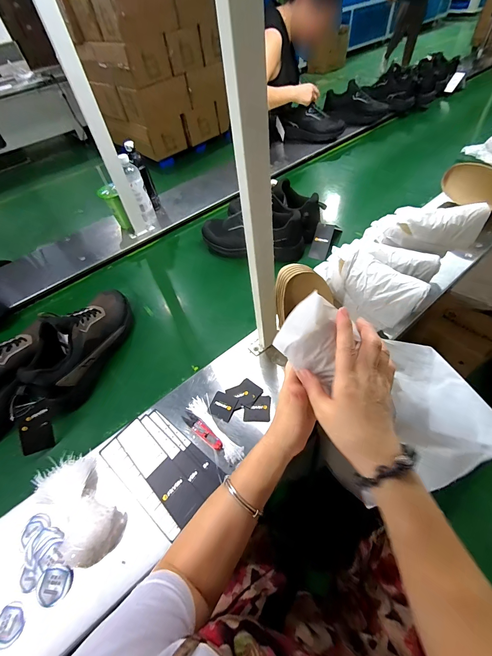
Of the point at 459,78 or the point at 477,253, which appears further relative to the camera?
the point at 459,78

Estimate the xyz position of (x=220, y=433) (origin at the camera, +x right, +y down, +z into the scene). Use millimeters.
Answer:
(-47, 198, 529)

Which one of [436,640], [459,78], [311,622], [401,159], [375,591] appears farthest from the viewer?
[459,78]

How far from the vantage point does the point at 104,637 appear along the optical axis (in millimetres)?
235

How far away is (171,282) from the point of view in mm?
865

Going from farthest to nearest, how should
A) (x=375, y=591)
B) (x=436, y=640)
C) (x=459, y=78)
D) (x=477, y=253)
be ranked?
1. (x=459, y=78)
2. (x=477, y=253)
3. (x=375, y=591)
4. (x=436, y=640)

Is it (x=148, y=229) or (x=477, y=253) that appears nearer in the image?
(x=477, y=253)

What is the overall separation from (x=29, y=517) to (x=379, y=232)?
906 mm

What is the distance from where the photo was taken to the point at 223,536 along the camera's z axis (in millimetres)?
344

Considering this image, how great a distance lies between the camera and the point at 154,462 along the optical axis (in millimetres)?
507

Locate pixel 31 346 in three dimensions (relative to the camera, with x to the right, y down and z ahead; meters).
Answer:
(-0.506, 0.044, 0.668)

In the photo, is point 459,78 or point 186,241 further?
point 459,78

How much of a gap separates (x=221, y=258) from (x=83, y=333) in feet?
1.55

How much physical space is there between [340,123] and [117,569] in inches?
63.11

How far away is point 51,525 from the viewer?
471mm

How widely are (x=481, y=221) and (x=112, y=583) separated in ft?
3.11

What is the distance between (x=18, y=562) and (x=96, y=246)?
0.92m

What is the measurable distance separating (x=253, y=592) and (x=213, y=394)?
0.34 meters

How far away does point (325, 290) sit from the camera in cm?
54.0

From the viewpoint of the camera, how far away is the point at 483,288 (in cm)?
119.8

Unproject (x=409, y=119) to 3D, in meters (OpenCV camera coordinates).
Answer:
(0.812, -1.036, 1.405)

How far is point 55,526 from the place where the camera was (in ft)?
1.53

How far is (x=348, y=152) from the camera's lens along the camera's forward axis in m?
1.25
